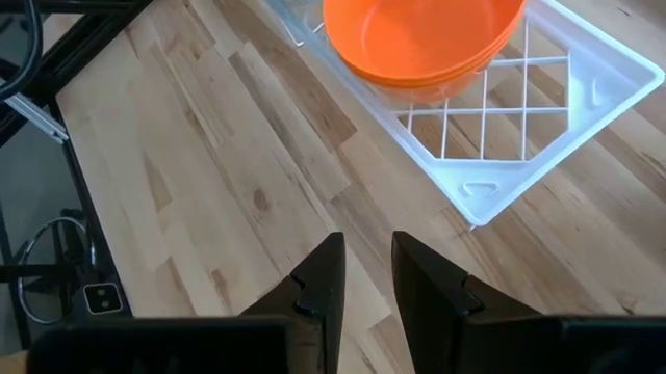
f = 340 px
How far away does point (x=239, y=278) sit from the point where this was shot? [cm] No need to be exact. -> 43
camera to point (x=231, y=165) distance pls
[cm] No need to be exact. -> 47
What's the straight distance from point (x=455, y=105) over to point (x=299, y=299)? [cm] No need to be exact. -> 37
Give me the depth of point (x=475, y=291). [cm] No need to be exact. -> 7
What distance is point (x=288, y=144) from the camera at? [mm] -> 445
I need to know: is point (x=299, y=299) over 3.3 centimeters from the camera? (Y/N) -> Y.
